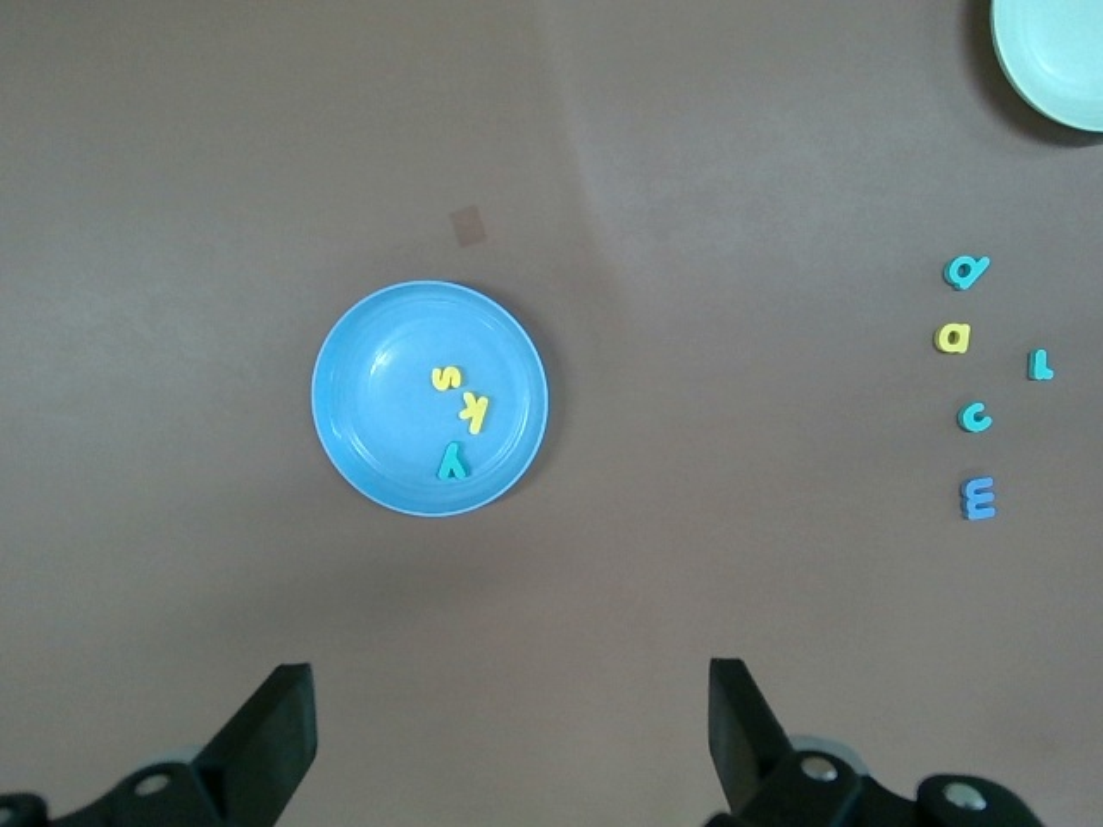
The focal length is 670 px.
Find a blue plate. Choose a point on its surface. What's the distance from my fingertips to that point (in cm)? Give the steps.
Where the fingertips would meet: pixel (515, 673), depth ≈ 16.4 cm
Blue plate: pixel (397, 438), depth ≈ 58.0 cm
Ahead = object depth - fingertip depth = 58.0 - 16.4 = 41.6 cm
Right of the fingertips ≈ -12.8 cm
Down from the fingertips ≈ -4.7 cm
Straight-line distance = √(ahead² + right² + down²) = √(41.6² + (-12.8)² + (-4.7)²) = 43.8 cm
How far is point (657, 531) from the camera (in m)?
0.595
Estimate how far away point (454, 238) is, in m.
0.559
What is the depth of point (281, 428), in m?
0.587
